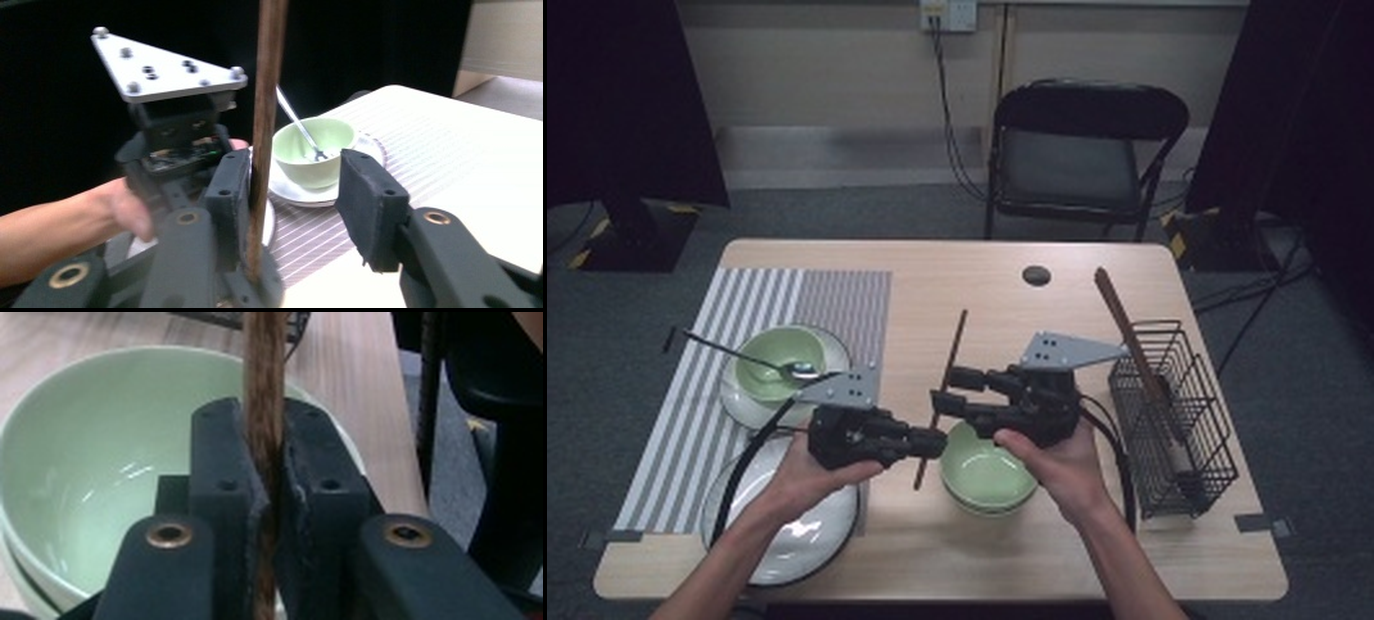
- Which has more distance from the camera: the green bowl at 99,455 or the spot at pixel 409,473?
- the spot at pixel 409,473
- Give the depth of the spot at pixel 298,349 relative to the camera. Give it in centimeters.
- approximately 41.9 centimetres
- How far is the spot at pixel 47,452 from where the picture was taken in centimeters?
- approximately 19.5 centimetres
